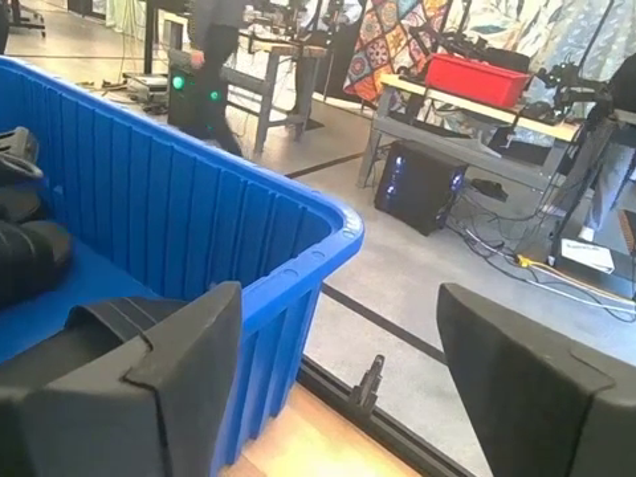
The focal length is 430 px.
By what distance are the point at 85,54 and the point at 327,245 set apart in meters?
5.792

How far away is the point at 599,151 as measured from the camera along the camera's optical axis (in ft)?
9.008

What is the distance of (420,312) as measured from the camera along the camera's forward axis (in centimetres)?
216.7

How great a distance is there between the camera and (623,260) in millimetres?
2920

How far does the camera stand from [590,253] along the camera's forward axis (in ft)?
9.374

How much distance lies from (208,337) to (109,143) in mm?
465

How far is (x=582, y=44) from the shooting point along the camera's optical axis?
14.816ft

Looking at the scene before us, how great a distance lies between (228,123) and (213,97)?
394 millimetres

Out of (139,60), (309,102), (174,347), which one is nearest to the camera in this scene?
(174,347)

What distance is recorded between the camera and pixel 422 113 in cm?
317.1

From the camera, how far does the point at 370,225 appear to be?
2881 mm

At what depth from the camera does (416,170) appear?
2.870 meters

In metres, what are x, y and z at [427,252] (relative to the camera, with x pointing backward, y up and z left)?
(-2.728, -0.087, -0.683)

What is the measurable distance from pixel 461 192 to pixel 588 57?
282.4cm

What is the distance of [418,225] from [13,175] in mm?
2765

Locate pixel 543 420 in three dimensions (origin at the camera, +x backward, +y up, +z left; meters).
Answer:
(-0.068, -0.028, -0.035)

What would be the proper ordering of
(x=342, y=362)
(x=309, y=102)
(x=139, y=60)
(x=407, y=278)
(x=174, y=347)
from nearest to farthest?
(x=174, y=347) → (x=342, y=362) → (x=407, y=278) → (x=309, y=102) → (x=139, y=60)

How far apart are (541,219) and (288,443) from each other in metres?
3.019

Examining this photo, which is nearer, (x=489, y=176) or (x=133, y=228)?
(x=133, y=228)

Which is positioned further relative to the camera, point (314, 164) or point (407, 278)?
point (314, 164)

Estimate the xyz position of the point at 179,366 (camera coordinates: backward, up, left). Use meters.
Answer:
(-0.067, -0.020, 0.022)

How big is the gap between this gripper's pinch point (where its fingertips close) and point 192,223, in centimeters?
35.8

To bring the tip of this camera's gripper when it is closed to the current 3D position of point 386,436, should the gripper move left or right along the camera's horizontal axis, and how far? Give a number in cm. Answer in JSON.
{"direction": "right", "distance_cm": 5.9}

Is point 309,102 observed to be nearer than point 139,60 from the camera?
Yes

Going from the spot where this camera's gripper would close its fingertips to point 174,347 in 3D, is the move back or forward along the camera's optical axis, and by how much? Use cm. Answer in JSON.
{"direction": "back", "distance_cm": 3.9}

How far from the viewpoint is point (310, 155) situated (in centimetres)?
382.0

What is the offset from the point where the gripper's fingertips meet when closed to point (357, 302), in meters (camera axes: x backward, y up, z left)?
(-2.002, -0.296, -0.183)
